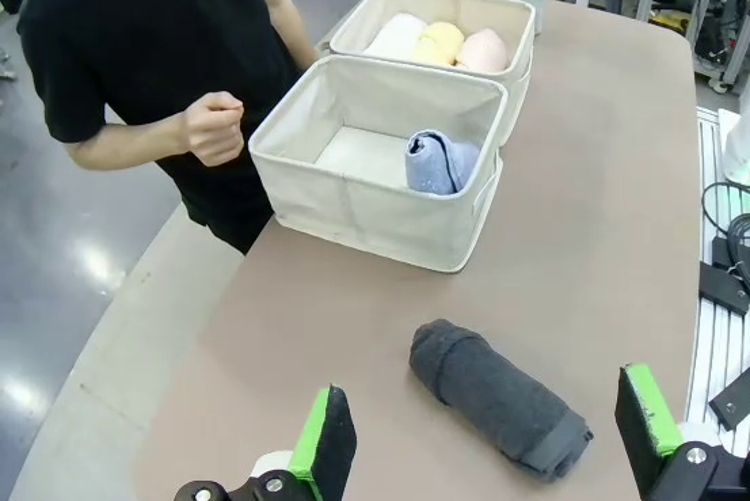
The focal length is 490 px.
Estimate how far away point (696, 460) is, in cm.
8.6
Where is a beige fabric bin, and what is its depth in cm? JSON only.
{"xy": [327, 151], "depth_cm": 73.8}
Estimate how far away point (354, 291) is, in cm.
60.5
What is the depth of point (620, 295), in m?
0.593
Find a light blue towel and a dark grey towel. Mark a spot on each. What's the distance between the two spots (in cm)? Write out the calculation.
Light blue towel: pixel (438, 162), depth ~ 54.5 cm
Dark grey towel: pixel (529, 422), depth ~ 43.9 cm
Gap in the image plane ~ 27.4 cm
Depth gap = 54.5 - 43.9 = 10.6 cm
Total distance = sqrt(gap in the image plane**2 + depth gap**2) = sqrt(27.4**2 + 10.6**2) = 29.4 cm
